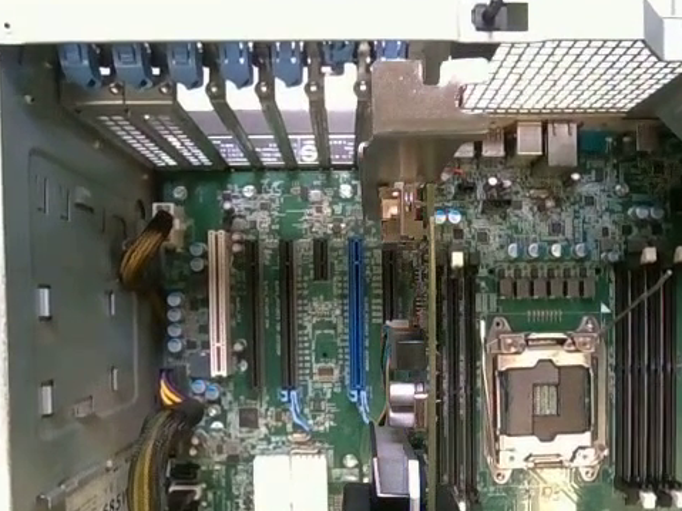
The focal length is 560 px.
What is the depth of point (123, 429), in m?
0.296
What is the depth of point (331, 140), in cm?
28.7
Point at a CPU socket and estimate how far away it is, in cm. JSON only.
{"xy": [546, 379], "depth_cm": 34.4}
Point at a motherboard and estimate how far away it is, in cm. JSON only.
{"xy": [298, 302], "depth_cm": 34.0}
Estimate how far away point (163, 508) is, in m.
0.270
